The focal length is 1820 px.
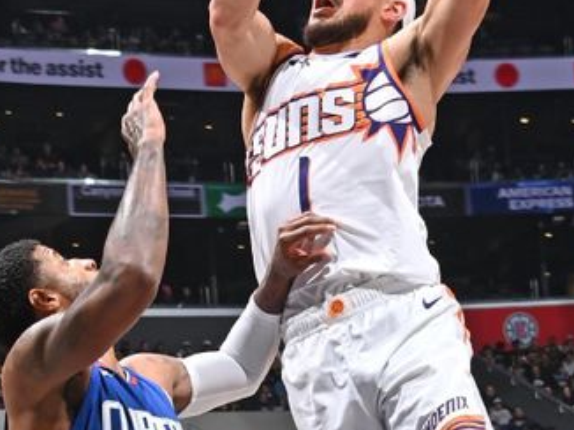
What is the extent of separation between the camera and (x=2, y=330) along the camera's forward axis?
17.2ft

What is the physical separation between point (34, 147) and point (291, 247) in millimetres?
34284

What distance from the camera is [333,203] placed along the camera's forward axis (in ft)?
20.0

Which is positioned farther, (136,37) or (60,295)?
(136,37)

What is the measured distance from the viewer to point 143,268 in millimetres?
4700

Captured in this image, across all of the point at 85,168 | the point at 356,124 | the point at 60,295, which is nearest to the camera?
the point at 60,295

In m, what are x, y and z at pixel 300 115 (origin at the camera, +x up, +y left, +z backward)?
(0.34, -0.05, -6.31)

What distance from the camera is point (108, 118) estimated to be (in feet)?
133

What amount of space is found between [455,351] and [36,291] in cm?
149

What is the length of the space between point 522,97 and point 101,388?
37.5m

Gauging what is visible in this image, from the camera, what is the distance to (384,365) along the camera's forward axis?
5858 millimetres

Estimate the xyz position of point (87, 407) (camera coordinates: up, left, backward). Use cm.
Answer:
(-52, 54, -496)

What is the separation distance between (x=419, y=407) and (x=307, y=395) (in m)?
0.47

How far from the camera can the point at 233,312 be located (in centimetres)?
3822

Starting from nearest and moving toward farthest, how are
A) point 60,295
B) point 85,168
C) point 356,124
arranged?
point 60,295 → point 356,124 → point 85,168

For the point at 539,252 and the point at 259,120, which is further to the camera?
the point at 539,252

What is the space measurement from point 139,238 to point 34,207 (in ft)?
106

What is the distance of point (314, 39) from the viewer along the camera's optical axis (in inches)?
259

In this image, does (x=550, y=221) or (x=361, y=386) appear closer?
(x=361, y=386)

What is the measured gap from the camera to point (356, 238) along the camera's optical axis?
605 centimetres

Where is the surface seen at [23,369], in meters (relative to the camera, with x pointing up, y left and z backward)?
(-0.40, 0.69, -4.79)

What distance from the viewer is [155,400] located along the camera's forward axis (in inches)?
205

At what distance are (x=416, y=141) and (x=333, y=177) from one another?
0.34 meters
